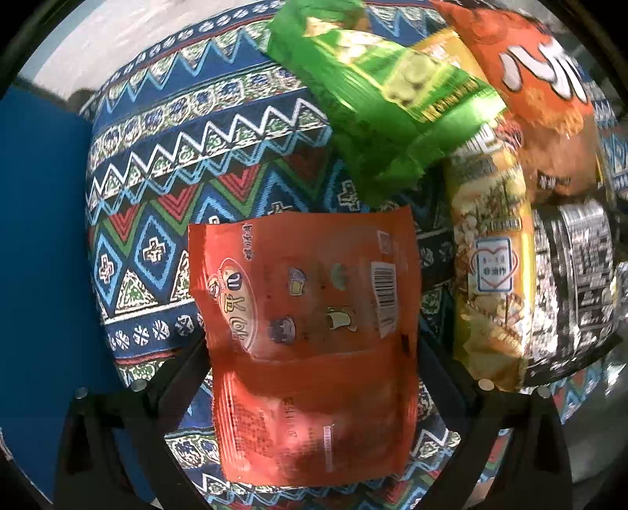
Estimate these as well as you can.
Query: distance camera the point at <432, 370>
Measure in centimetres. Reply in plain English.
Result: 7.9 cm from the camera.
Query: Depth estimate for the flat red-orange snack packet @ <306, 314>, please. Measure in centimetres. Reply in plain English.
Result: 9.3 cm or so.
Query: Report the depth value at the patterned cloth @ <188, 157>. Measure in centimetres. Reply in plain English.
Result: Looks like 9.3 cm.
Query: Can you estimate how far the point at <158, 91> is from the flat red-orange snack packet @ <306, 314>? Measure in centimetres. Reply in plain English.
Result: I get 14.3 cm.
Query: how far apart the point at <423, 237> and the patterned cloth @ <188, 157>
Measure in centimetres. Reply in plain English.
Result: It comes to 11.5 cm.
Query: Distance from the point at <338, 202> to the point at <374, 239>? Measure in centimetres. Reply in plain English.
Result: Somewhere around 2.1 cm.
